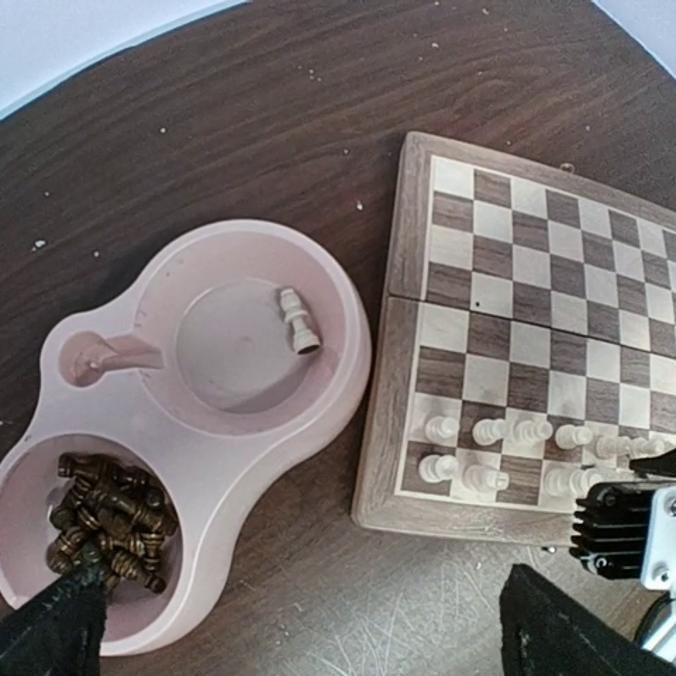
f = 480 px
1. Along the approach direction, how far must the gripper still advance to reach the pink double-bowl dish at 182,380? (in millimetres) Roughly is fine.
197
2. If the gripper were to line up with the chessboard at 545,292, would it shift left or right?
right
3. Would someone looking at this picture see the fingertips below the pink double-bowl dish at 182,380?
yes
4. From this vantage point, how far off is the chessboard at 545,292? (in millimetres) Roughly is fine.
299
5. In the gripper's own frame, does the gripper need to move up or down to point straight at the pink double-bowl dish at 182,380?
down
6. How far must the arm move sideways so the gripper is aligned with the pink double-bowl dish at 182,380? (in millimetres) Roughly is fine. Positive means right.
-78
